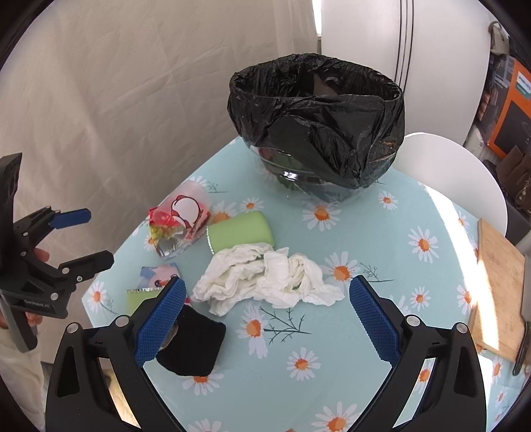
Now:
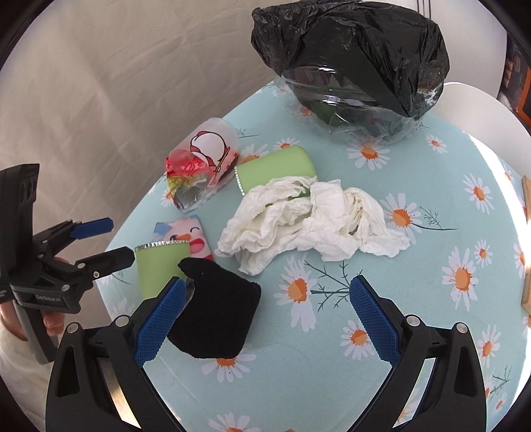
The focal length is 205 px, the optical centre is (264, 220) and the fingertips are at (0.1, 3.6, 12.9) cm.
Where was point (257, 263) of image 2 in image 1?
[222, 307]
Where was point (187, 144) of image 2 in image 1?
[168, 207]
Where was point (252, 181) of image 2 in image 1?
[220, 243]
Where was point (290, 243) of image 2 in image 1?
[247, 293]
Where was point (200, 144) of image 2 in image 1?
[179, 209]
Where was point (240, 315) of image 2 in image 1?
[210, 345]
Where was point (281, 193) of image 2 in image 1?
[241, 258]
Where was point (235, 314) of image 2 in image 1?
[206, 344]
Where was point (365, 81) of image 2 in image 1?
[316, 168]
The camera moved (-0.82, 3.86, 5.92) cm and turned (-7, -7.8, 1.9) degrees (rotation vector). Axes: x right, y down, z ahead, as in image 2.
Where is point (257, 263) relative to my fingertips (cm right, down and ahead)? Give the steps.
In image 1: (222, 307)
Lens distortion: too large to triangulate
Depth by eye ≈ 19.6 cm
Right of the camera = (x - centre x) · depth / focal length = (257 - 264) · 19.6 / 205 = -0.7 cm
Down from the camera = (y - centre y) · depth / focal length = (263 - 220) · 19.6 / 205 = 4.1 cm
Offset = (right, down, depth) - fingertips = (-0.7, 4.1, 19.6) - (0.1, 3.6, 12.9) = (-0.8, 0.5, 6.7) cm
Is that point where the fingertips would close? no
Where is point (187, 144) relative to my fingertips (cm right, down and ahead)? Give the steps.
In image 1: (168, 207)
Lens distortion: too large to triangulate
Depth by eye ≈ 20.3 cm
Right of the camera ≈ -8.5 cm
Down from the camera ≈ -8.4 cm
Offset = (right, down, depth) - fingertips = (-8.5, -8.4, 20.3) - (0.1, 3.6, 12.9) = (-8.6, -12.0, 7.4) cm
Is that point where the fingertips would close? no
